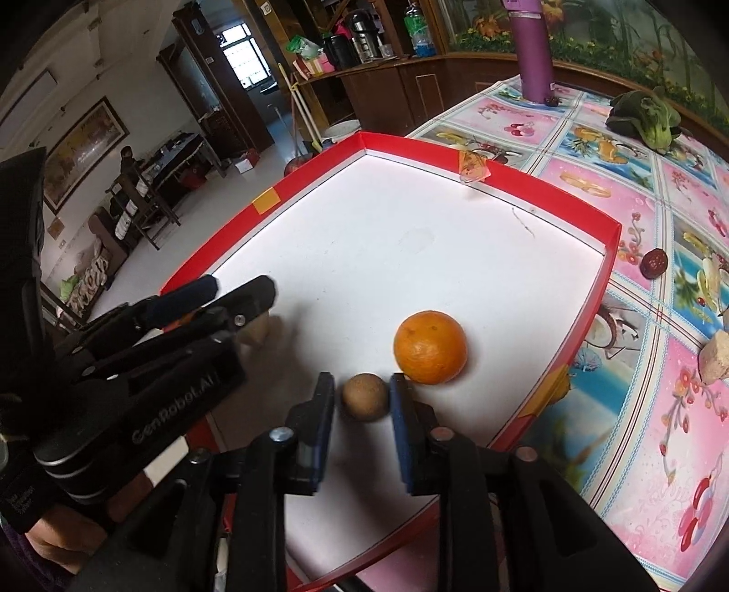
Pixel (468,325) is at a depth of 133 mm.
The range from the camera to pixel (393,389) is 107 mm.
Checking pixel (584,195) against pixel (297,207), the one with less depth is pixel (584,195).
The actual distance between pixel (259,294) and pixel (297,207) is close to 132 mm.
The depth of pixel (518,227) is 158 mm.
The straight-line distance between pixel (468,325) and pixel (584,195) is 171 mm.
